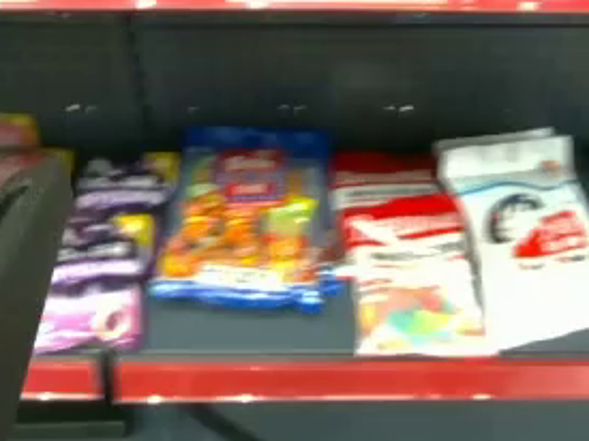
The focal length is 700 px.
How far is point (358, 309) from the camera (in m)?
0.66
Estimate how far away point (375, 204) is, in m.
0.71
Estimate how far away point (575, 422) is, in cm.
100.5
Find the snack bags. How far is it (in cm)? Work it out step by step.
Location: (249, 215)
Opposite edges: (174, 214), (330, 222)
Size in the image = √((330 - 174)² + (222 - 214)²) = 156 px
Actual size ≈ 15.8 cm
Depth = focal length · actual size / size in the image = 700 · 15.8 / 156 = 70.9 cm
